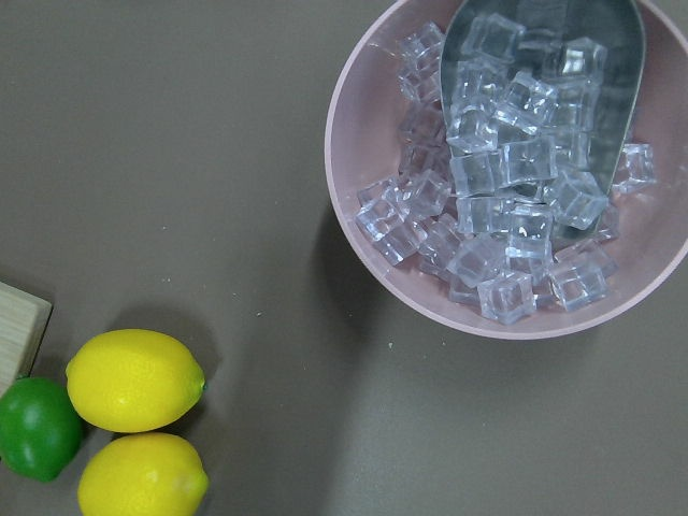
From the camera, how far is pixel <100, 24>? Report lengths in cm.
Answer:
38.8
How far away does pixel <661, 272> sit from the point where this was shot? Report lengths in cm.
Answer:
24.8
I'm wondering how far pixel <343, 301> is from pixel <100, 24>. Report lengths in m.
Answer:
0.289
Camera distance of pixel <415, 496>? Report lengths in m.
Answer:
0.350
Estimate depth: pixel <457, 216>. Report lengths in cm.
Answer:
29.7
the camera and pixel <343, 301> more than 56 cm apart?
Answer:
no
